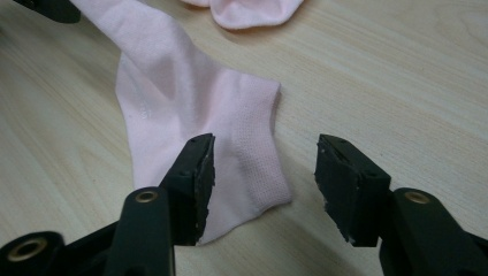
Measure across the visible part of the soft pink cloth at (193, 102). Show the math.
True size ≈ 8.2 cm
Edges: (127, 125), (263, 79)
Apparent size = √((263 − 127)² + (125 − 79)²) = 144 px
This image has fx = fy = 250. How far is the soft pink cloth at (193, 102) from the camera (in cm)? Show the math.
Distance from the camera = focal length × true size ÷ apparent size = 250 × 8.2 ÷ 144 = 14.2 cm
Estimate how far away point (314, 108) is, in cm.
13.3
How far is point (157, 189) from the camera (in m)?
0.07
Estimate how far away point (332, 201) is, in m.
0.08
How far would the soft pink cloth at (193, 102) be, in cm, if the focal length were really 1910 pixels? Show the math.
Distance from the camera = focal length × true size ÷ apparent size = 1910 × 8.2 ÷ 144 = 108.8 cm
